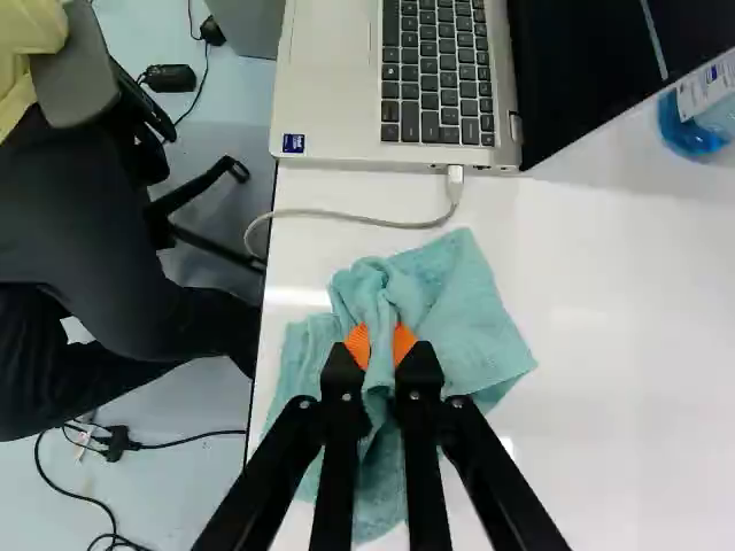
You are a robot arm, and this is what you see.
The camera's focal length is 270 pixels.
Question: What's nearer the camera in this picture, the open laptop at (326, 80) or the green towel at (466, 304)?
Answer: The green towel.

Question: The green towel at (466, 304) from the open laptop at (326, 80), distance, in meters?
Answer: About 0.233 m.

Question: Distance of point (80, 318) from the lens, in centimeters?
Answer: About 39.6 cm.

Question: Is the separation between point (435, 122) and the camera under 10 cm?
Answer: No.

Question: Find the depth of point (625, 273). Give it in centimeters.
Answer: About 24.5 cm.

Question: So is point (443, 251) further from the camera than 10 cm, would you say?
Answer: Yes.

